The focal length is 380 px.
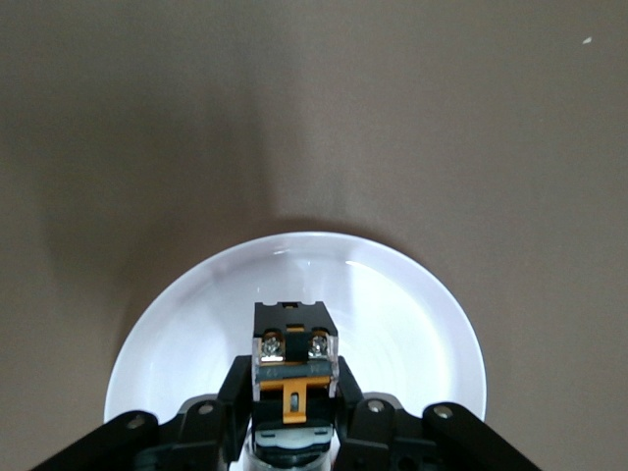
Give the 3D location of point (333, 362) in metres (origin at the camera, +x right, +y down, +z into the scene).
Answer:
(0.006, 0.042, 0.127)

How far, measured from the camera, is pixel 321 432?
0.13 metres

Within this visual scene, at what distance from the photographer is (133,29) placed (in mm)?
160

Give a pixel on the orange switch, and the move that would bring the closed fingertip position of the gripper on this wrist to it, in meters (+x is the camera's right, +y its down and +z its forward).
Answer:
(292, 364), offset (0.003, -0.018, -0.039)

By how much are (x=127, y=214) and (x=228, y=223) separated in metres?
0.04

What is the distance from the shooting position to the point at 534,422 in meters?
0.22

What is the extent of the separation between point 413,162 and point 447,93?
1.46 inches

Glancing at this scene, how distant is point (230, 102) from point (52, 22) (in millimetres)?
77

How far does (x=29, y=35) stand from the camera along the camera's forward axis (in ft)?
0.51

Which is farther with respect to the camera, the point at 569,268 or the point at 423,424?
the point at 569,268

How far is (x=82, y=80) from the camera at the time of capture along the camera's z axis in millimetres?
160

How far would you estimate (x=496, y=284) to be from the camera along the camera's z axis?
205 millimetres

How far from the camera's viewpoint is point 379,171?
0.19 meters

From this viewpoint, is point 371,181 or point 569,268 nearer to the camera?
point 371,181

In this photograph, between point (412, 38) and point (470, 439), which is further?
point (412, 38)

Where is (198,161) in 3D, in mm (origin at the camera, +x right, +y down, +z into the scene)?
(-54, -34, 173)

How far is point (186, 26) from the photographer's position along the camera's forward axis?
0.16m

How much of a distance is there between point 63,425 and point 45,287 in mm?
69

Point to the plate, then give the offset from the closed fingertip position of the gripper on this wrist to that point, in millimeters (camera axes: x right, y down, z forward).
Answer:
(412, 315), offset (60, -20, 30)
